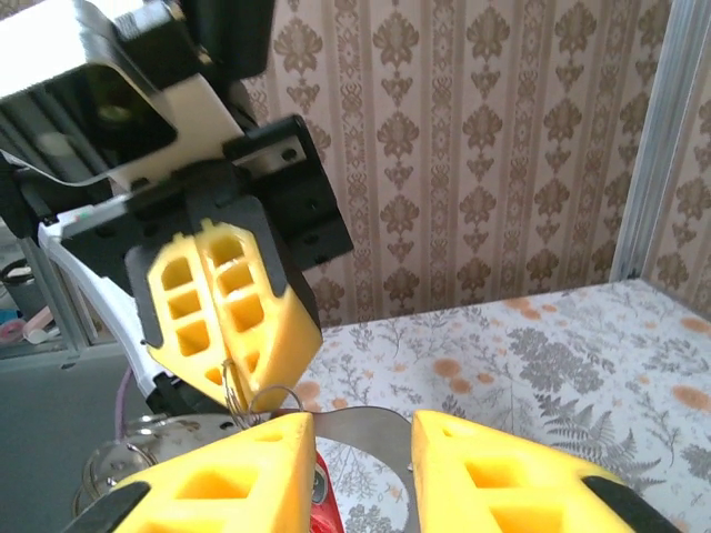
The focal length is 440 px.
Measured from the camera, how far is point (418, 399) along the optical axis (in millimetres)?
573

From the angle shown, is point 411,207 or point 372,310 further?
point 372,310

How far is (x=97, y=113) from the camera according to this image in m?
0.120

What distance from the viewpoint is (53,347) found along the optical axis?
0.720 m

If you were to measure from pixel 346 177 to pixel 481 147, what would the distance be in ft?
0.756

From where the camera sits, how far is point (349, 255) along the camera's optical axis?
0.764m

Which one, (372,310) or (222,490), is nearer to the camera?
(222,490)

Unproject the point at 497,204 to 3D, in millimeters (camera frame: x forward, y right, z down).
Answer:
(768, 245, -109)

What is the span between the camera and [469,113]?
2.255 feet

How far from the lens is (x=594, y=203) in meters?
0.801

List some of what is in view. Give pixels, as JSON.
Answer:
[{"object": "silver metal blade", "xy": [373, 428]}]

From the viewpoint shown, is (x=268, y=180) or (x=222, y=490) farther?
(x=268, y=180)

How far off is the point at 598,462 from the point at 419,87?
54.9cm

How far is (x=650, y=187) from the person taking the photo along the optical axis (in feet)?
2.552

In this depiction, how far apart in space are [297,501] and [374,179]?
2.178 feet

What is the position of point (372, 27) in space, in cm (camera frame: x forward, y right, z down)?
(61.0, 2.0, -33.8)

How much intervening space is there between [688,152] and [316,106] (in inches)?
24.36

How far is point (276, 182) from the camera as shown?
18.2cm
